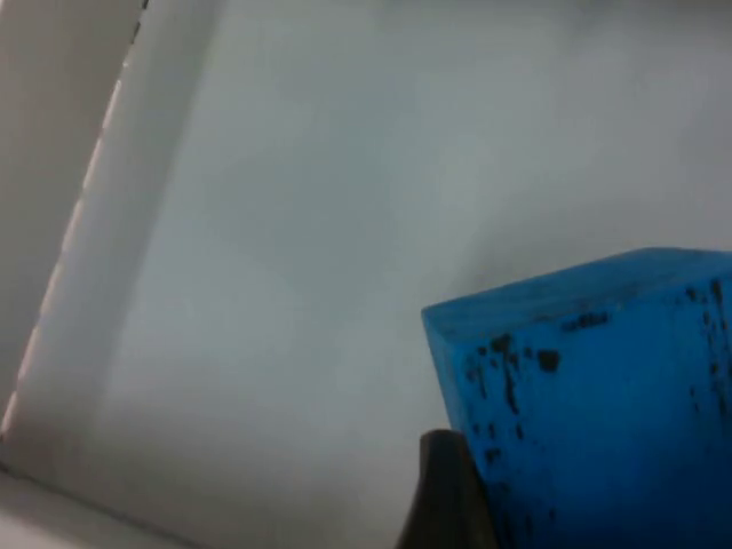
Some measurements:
Check whether the distance from the camera to the pale drawer floor located at (x=343, y=229) is below 20 cm. (Y/N)
=> N
Looking at this photo, would you say the block located at (x=595, y=400) is nearer to the camera than the spot at pixel (x=109, y=253)? (Y/N)
=> Y
Answer this for the image: the spot at pixel (x=585, y=470) closer to the camera than the spot at pixel (x=291, y=445)? (Y/N)
=> Y
